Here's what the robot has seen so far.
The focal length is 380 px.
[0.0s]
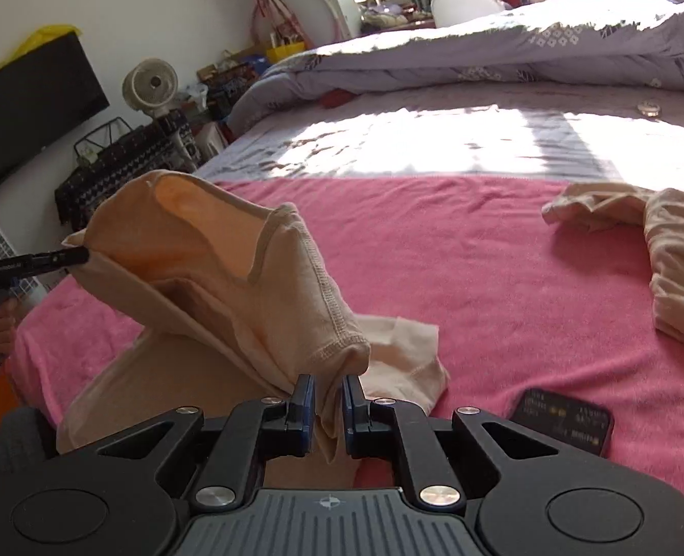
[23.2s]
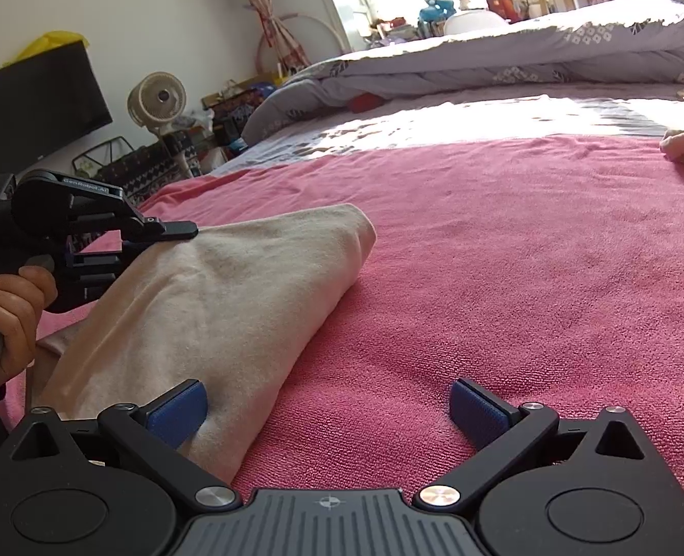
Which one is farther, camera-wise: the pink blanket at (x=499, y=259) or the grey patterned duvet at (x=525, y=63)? The grey patterned duvet is the farther one.
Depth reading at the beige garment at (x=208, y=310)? Its depth is about 7.8 inches.
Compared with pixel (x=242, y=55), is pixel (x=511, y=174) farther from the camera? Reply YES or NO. NO
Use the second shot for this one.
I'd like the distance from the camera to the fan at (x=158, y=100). I'd estimate 56.4 inches.
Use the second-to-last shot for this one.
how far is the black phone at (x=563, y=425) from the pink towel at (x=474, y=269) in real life That's roughly 8.1 inches.
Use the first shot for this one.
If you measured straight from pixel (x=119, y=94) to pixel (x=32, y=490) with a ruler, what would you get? Close to 90.0 inches.
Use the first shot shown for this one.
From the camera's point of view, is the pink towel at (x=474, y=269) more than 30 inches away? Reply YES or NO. NO
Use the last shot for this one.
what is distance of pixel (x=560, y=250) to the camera I'd say 8.5 inches.
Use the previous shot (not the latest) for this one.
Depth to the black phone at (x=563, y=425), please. I'd estimate 8.4 inches.
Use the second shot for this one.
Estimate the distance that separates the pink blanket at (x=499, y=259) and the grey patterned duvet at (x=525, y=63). My estimate is 35.6 inches.
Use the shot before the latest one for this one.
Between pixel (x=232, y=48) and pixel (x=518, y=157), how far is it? It comes to 99.5 inches.
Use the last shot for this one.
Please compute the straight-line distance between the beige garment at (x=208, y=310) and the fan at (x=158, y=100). I'd say 65.3 inches.
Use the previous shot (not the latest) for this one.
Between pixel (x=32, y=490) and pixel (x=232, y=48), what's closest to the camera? Pixel (x=32, y=490) sits closer.
